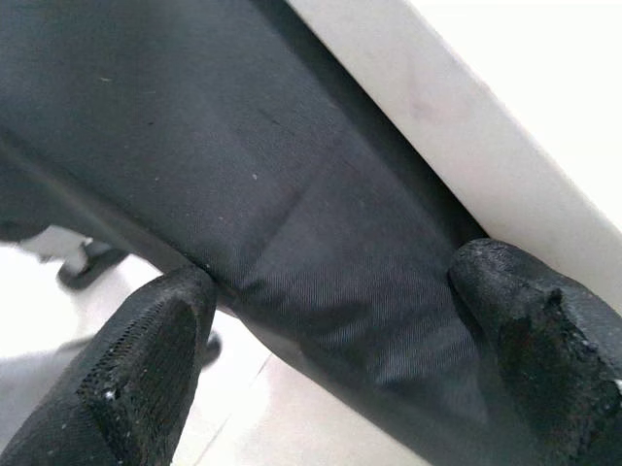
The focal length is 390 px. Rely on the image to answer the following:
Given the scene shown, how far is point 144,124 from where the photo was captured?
0.340 ft

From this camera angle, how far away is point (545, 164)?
0.240ft

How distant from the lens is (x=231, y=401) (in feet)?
2.00

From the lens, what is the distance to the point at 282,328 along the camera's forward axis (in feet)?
0.33

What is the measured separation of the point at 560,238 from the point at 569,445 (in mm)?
43

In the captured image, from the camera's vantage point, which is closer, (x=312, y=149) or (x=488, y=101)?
(x=488, y=101)

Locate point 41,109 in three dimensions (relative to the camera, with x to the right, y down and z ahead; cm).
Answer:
(-7.3, -3.2, 10.4)

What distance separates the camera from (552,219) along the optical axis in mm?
85

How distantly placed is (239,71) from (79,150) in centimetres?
4.8

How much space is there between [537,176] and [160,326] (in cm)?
7.9

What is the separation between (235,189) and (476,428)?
0.297 feet

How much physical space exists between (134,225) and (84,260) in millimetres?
645

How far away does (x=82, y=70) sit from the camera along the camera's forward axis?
0.11m

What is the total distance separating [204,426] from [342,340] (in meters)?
0.60

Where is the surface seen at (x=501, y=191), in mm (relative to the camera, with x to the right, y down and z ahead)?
(43, -8, 89)

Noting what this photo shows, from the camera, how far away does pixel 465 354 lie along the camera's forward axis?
10.4cm

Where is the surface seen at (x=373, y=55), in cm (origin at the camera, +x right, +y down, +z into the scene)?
(1.3, -3.9, 8.8)

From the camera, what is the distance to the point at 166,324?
7.4 centimetres

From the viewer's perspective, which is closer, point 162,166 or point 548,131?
point 548,131

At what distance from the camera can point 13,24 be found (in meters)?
0.10

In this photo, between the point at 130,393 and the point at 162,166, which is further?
the point at 162,166
